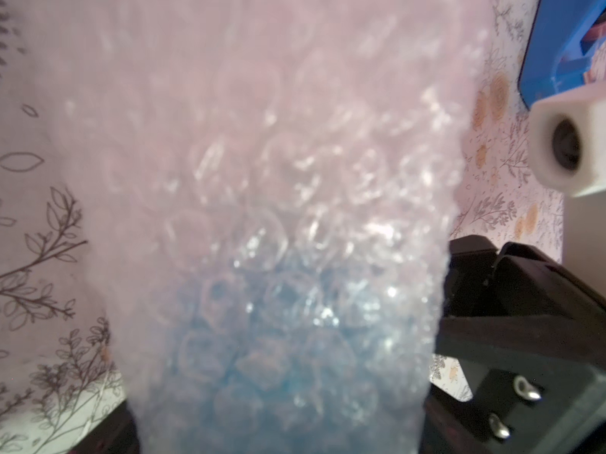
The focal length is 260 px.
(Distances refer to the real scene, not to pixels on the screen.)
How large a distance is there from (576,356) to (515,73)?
0.27 meters

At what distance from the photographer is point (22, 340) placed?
0.08 meters

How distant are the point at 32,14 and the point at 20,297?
0.08 metres

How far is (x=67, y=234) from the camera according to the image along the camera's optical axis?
8.3cm

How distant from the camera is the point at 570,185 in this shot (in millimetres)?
99

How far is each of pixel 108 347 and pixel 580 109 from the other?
186 mm

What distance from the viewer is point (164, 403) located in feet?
0.20

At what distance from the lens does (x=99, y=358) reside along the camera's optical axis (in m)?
0.09

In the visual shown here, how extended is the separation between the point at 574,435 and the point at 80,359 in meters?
0.18

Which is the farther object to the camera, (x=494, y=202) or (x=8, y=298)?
(x=494, y=202)

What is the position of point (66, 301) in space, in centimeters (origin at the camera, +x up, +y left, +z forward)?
(-2.5, 8.5, 8.5)

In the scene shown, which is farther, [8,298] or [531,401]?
[531,401]

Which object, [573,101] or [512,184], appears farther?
[512,184]

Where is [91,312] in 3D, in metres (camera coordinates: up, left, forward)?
(-0.030, 0.079, 0.089)

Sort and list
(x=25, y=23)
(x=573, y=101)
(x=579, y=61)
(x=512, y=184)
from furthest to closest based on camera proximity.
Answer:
(x=512, y=184)
(x=579, y=61)
(x=573, y=101)
(x=25, y=23)

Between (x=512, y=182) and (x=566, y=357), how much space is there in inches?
10.31

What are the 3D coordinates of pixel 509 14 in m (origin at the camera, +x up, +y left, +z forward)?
(0.170, -0.175, 0.238)

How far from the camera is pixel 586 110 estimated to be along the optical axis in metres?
0.09

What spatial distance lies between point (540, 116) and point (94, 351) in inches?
7.49

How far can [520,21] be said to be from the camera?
0.25m

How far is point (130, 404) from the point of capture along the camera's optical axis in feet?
0.23

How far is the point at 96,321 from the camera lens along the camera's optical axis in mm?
90

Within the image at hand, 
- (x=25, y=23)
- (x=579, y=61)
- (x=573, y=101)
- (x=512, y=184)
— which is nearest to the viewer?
(x=25, y=23)
